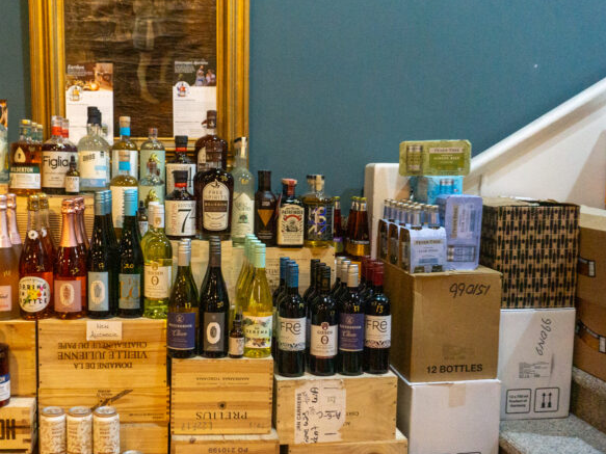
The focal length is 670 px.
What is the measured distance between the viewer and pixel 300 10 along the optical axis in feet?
9.11

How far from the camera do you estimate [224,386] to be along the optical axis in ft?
6.80

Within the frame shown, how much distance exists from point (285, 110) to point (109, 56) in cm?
74

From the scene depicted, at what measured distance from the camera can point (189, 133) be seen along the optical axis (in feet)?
8.85

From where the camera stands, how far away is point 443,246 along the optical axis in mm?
2319

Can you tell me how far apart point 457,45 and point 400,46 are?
246 mm

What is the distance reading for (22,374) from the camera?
6.53 feet

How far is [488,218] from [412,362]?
2.06ft

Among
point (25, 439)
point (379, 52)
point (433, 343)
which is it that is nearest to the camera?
point (25, 439)

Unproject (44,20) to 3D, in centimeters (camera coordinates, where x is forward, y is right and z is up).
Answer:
(255, -100, 80)

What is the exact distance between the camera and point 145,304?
6.92 ft

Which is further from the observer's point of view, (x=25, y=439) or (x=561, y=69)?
(x=561, y=69)

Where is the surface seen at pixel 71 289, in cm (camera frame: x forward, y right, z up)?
(201, -71, -19)

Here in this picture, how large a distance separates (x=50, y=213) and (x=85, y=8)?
92cm

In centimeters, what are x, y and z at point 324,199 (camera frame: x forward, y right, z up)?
(247, 8, 10)

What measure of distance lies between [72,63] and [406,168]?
1.37 metres

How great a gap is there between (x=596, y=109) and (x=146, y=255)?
201 centimetres

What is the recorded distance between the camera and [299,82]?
2804 millimetres

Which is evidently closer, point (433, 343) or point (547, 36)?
point (433, 343)

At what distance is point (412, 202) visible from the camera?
2.57 meters

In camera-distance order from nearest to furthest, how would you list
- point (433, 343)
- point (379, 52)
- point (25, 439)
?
point (25, 439), point (433, 343), point (379, 52)

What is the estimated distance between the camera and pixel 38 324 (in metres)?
1.99
